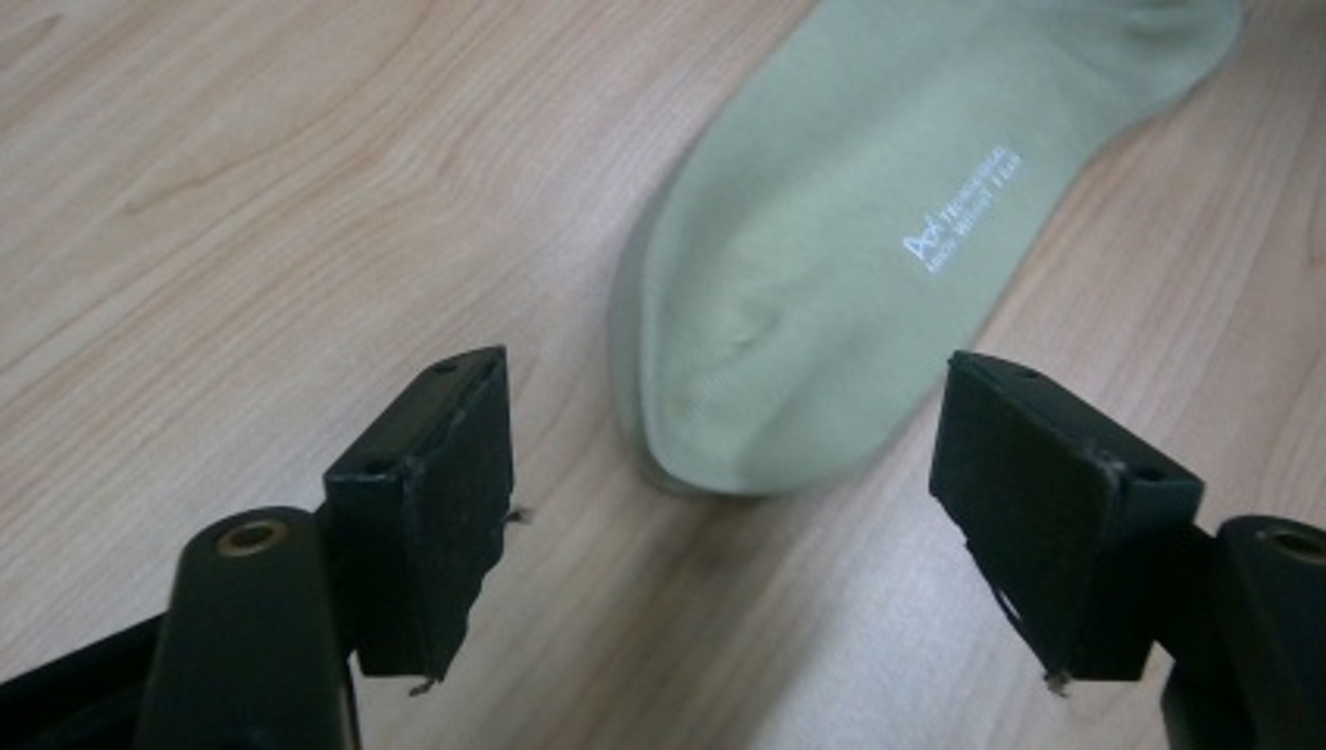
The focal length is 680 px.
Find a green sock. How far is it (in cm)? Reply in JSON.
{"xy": [855, 204], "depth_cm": 16.5}
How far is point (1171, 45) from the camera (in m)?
0.185
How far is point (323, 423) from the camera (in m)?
0.142
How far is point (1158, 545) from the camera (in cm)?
6.8
